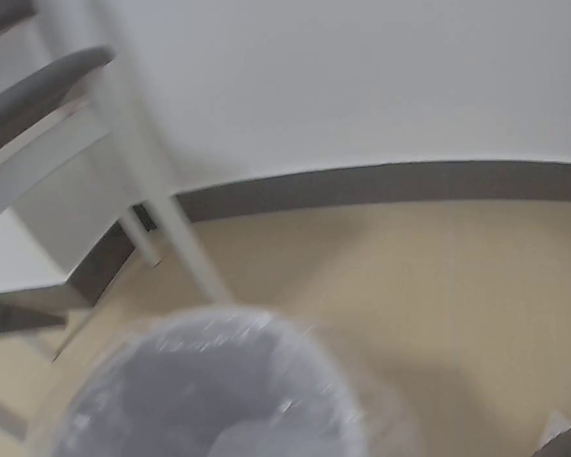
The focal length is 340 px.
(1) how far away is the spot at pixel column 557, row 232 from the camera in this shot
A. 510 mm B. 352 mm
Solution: A
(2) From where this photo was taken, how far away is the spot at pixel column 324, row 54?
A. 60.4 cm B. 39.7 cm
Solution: A
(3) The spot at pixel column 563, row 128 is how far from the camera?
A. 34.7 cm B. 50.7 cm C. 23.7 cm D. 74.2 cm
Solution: B
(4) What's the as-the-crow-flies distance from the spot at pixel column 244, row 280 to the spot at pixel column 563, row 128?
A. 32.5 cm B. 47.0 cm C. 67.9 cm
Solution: C
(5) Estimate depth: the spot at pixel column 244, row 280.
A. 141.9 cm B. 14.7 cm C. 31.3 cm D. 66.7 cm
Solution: D
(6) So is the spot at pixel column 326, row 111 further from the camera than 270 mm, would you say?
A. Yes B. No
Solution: A
